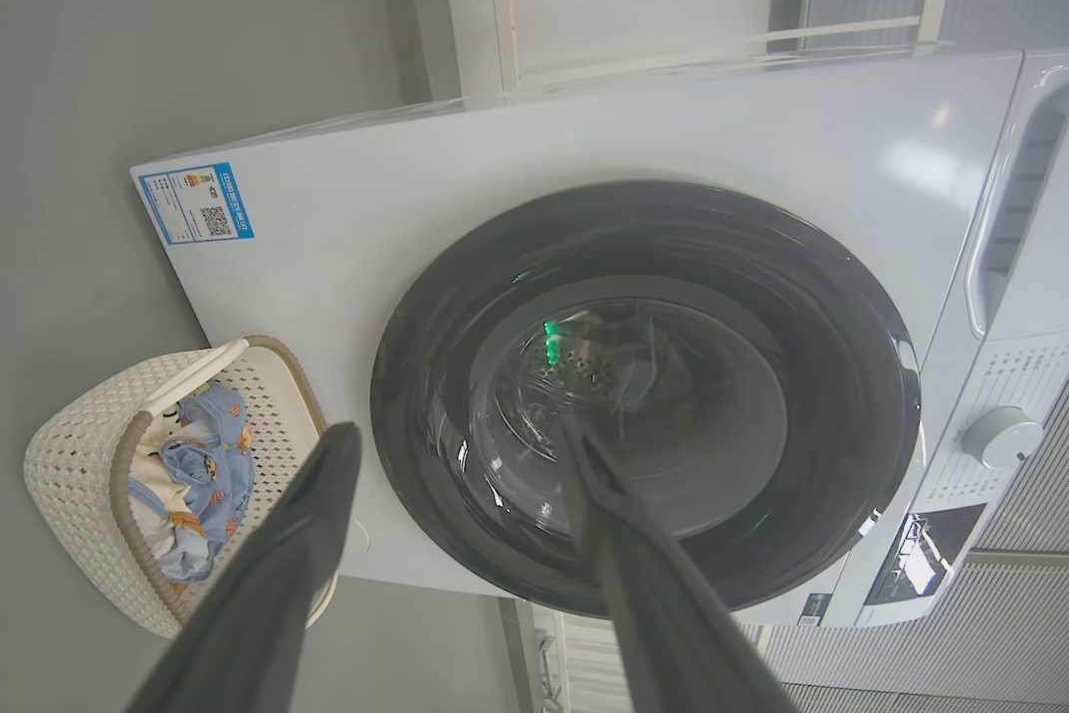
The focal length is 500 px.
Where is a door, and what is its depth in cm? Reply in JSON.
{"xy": [431, 324], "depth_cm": 41.4}
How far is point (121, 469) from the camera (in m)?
0.33
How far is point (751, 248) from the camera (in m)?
0.34
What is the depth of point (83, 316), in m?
0.42
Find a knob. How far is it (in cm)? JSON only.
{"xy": [999, 436], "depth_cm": 38.4}
